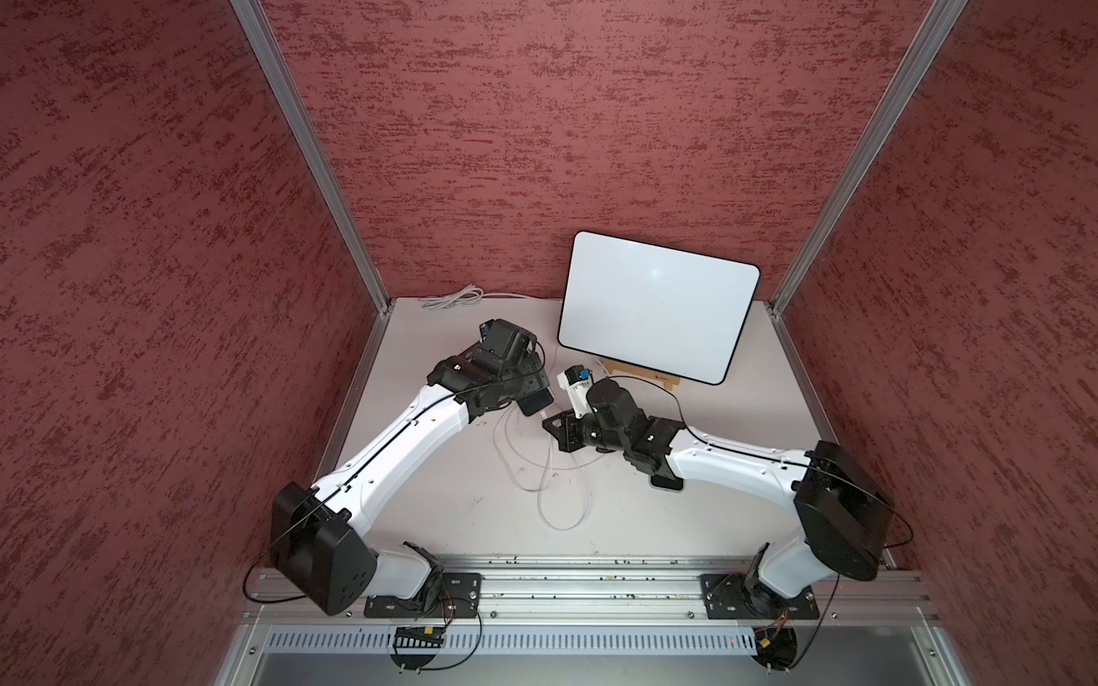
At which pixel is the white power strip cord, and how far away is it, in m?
(470, 292), 1.212 m
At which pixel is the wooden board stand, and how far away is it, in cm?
(668, 382), 102.2 cm
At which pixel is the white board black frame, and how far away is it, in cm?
(666, 310), 91.8 cm
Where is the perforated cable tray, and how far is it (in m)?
(359, 641), 0.709 m
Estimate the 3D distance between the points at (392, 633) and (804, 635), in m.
0.714
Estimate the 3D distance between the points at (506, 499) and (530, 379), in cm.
31.7
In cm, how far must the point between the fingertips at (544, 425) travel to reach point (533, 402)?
5.0
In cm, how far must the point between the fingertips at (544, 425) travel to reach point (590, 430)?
13.5
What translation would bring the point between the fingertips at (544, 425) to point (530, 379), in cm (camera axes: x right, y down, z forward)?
-2.0, -10.0, -10.1
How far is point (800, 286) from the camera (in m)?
1.176
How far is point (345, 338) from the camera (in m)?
1.069
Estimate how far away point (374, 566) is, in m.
0.458
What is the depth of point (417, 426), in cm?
48.7
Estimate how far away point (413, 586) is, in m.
0.621
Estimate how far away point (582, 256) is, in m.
0.957
